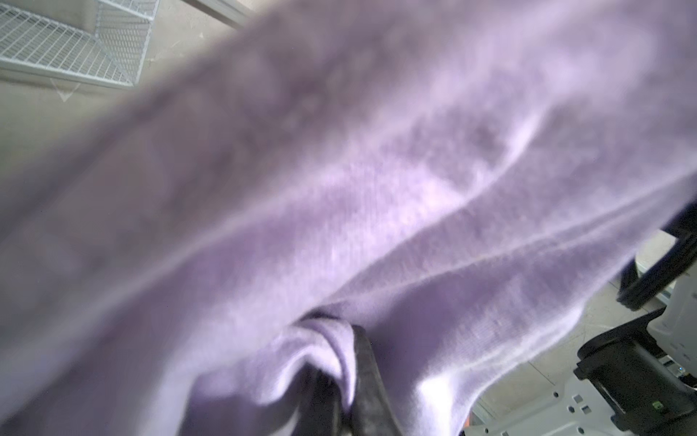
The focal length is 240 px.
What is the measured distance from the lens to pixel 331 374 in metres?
0.071

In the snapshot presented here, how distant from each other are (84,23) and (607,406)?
2.670ft

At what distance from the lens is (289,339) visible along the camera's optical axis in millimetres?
76

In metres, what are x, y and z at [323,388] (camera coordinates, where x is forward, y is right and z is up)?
(0.069, -0.007, -0.048)

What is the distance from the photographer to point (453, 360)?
0.096m

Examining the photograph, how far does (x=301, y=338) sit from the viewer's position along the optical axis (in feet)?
0.247

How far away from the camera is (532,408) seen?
0.318 metres

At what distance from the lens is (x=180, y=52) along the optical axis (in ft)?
1.529

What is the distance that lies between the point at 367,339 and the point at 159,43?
58.1 centimetres

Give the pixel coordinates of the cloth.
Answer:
[376,189]

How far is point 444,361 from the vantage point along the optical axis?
0.317 feet

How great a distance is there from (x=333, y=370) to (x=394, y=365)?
0.042 metres

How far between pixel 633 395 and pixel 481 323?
1.062 feet

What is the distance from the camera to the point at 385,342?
10.2 cm

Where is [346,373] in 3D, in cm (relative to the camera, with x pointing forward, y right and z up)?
(7.0, -0.1, -4.5)
